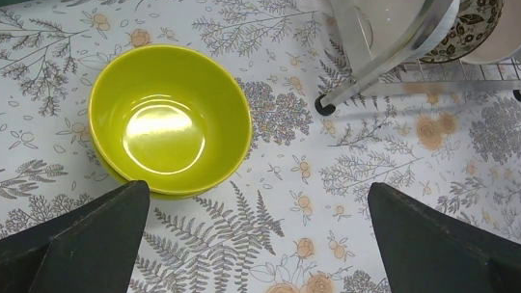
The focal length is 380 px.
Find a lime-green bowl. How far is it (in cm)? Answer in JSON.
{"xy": [171, 122], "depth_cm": 30.5}
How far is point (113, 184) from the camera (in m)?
0.305
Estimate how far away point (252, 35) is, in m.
0.408
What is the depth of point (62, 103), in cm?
30.7
